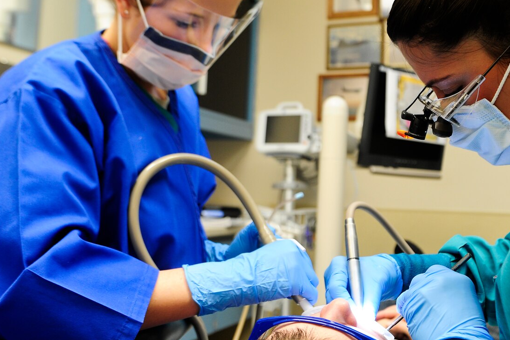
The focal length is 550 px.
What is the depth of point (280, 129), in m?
2.762
